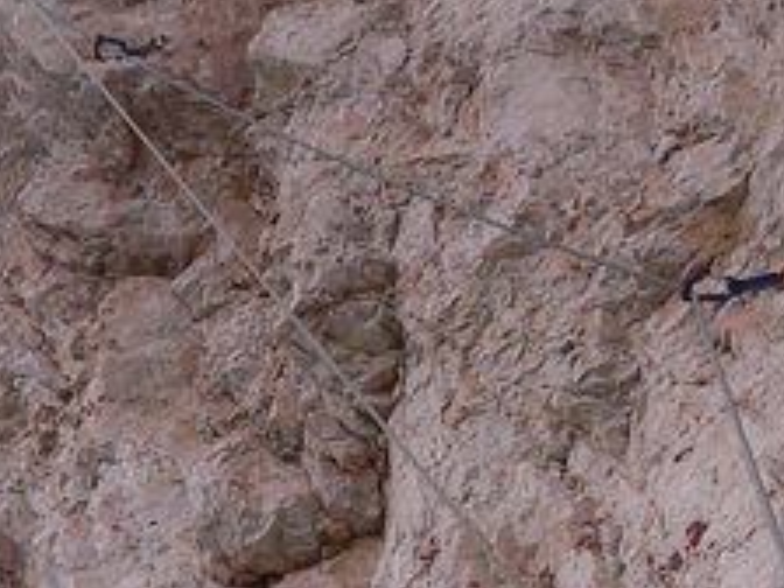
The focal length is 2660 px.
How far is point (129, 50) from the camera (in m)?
8.37
